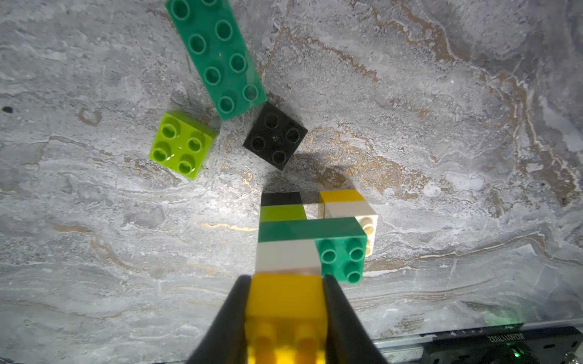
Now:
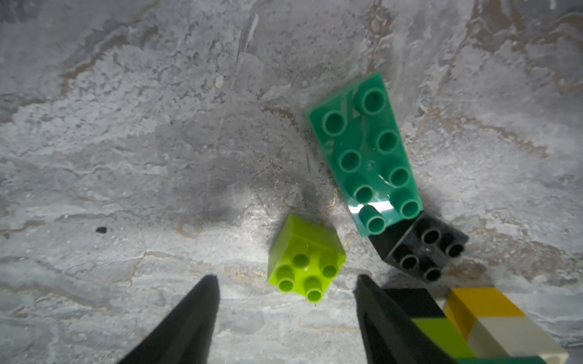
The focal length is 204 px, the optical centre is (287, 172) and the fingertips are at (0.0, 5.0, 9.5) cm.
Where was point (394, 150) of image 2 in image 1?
[231, 38]
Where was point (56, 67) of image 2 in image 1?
out of view
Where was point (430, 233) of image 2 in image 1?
[269, 116]
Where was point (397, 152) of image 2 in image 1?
[235, 41]
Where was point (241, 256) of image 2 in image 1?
[138, 148]
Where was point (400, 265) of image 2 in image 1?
[251, 145]
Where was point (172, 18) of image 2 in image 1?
out of view
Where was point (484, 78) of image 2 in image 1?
[321, 6]
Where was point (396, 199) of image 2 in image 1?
[240, 85]
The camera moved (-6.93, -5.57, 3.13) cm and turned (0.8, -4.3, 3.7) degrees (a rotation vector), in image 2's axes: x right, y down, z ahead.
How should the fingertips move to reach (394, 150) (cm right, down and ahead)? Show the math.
Match in image 1: (231, 38)
Lens distortion: small
Corrected for the turn = (231, 38) rotated by (-0.8, 4.3, -3.7) degrees = (239, 48)
Shift in x = 239 − 394 = -155 px
Pixels from centre = 239 − 287 = -48 px
Depth = (focal length × move right − pixels from centre × move ahead) / shift = (204 × (-6.93) − (-48) × 3.13) / (-155) = (-1413.72 − (-150.24)) / (-155) = -1263.48 / (-155) = 8.2 cm
Right of the camera = (x − centre x) × depth / focal length = (394 − 287) × 8.2 / 204 = 4.3 cm
Down from the camera = (y − centre y) × depth / focal length = (150 − 172) × 8.2 / 204 = -0.9 cm
Offset = (right, down, depth) − fingertips = (4.3, -0.9, 8.2) − (0.0, 5.0, 9.5) = (4.3, -5.9, -1.3) cm
Between the fingers? no
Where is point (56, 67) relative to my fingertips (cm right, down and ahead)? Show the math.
Match in image 1: out of view, so can't triangulate
Depth ≈ 9.0 cm
Right of the camera ≈ -10.2 cm
Down from the camera ≈ -4.4 cm
Offset = (right, down, depth) − fingertips = (-10.2, -4.4, 9.0) − (0.0, 5.0, 9.5) = (-10.2, -9.4, -0.5) cm
Between the fingers? no
